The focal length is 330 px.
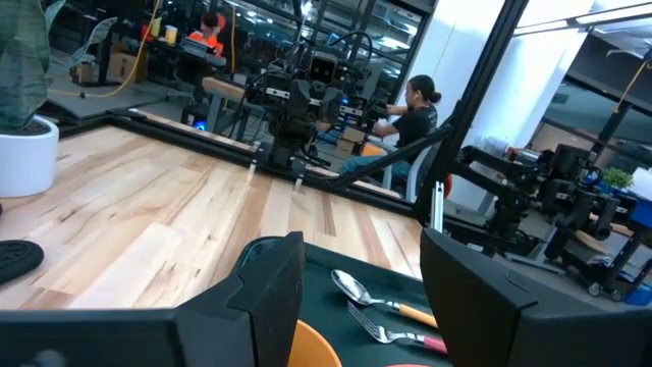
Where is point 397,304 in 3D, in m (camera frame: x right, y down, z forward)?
(0.089, 0.153, 0.429)

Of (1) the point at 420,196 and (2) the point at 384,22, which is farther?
(2) the point at 384,22

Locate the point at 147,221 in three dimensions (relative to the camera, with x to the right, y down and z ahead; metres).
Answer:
(-0.235, 0.045, 0.424)

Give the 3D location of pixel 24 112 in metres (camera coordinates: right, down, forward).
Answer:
(-0.346, -0.084, 0.372)

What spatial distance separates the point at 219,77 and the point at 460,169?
1.778 metres

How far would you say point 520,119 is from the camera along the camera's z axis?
4559 millimetres

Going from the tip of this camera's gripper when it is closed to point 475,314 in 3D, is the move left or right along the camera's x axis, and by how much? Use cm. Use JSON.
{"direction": "right", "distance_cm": 2.2}

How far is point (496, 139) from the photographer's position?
4.656 metres

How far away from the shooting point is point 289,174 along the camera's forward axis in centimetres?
76.2

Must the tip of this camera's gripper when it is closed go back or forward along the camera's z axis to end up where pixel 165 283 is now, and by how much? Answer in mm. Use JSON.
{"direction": "forward", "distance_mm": 226}

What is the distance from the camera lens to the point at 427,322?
1.377 ft

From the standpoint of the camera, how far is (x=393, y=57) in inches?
197.23

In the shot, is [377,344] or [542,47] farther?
[542,47]

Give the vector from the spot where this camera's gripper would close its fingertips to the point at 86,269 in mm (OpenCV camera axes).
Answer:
(-245, 61, 207)

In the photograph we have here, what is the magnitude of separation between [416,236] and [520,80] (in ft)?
15.520

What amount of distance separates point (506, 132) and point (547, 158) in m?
4.247

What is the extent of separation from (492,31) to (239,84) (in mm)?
1743

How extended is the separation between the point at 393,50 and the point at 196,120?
3426 millimetres

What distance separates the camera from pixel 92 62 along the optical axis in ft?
12.933

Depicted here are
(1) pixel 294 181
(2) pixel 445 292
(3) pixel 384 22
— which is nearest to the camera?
(2) pixel 445 292

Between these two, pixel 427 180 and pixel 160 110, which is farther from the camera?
pixel 160 110

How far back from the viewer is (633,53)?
441.4cm

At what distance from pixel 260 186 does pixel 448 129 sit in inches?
17.94

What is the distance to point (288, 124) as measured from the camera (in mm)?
707

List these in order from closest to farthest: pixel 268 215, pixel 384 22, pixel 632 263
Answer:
pixel 268 215 → pixel 632 263 → pixel 384 22

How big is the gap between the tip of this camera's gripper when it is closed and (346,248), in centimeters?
45.5

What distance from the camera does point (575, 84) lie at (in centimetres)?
461.3
